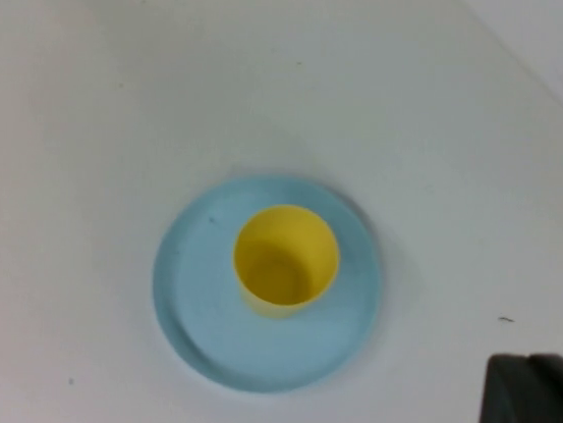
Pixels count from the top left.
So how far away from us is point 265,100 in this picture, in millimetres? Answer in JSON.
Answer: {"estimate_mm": 550}
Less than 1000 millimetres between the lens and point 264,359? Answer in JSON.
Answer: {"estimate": true}
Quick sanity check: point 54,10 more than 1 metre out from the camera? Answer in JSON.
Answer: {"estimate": false}
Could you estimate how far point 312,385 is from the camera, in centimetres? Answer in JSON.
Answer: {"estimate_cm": 47.1}
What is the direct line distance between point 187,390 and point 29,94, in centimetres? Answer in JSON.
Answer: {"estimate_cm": 28.4}
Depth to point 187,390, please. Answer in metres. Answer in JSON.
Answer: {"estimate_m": 0.462}
